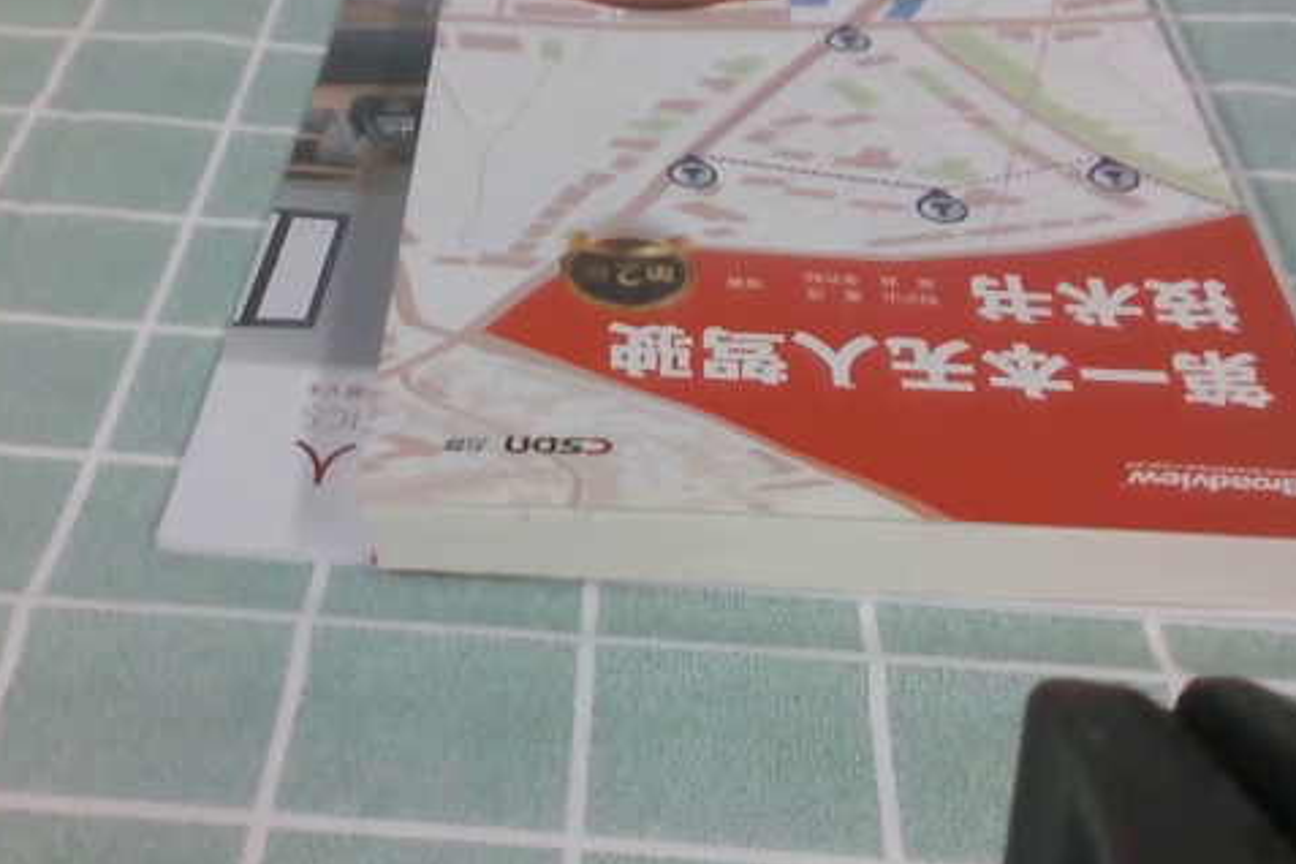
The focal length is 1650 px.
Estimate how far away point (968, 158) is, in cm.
37.7
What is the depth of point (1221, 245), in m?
0.35
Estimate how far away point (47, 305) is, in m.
0.38
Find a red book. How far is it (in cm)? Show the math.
Pixel: (857, 300)
Endpoints: (408, 218), (1271, 263)
Size in pixels = √((1271 − 408)² + (263 − 218)²) = 864 px
True size ≈ 18.1 cm
Depth = focal length × true size ÷ size in pixels = 1650 × 18.1 ÷ 864 = 34.6 cm
